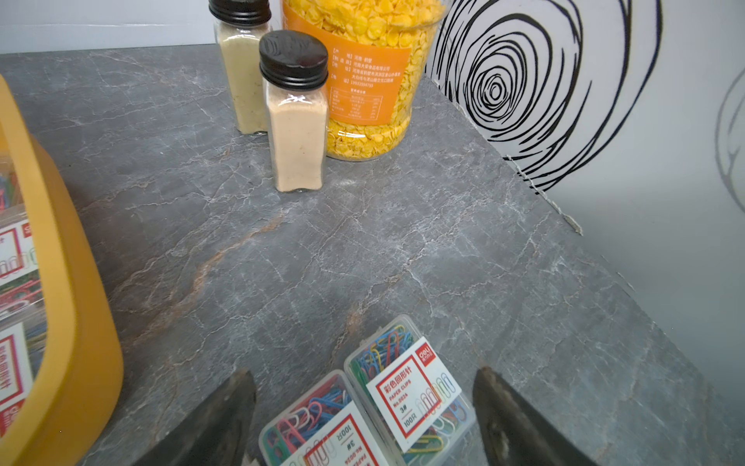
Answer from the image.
Prompt: How deep is the jar seen at (x=376, y=36) relative to the fingertips, in the gripper's pointing direction in cm?
Response: 15.2

Prompt: In the wrist camera's image, what's the vertical gap between the jar seen at (x=376, y=36) and the gripper's pointing direction in cm? Count up as positive.
Response: 12.0

Prompt: Give me the side offset to the jar seen at (x=376, y=36), measured from the fingertips. [cm] Positive means right.
Response: 0.6

